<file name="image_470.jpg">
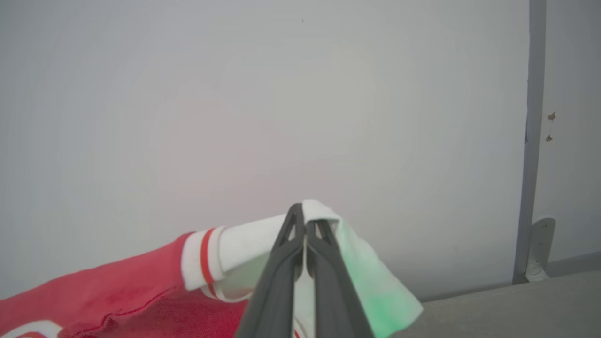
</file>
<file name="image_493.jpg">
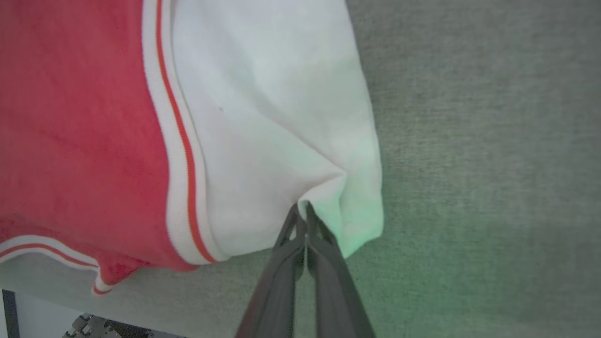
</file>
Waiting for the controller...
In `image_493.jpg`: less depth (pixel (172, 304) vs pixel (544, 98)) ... Pixel (544, 98)
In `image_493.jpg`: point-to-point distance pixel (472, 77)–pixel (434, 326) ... 0.110 meters
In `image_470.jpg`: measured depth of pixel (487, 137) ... 0.310 meters
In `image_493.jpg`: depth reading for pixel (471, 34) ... 0.088 meters
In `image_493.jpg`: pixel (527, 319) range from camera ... 0.093 meters
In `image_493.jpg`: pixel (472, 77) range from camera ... 0.089 meters
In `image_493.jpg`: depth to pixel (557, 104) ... 0.083 meters
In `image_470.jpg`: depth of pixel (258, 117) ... 0.322 meters
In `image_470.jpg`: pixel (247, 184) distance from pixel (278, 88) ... 0.160 meters
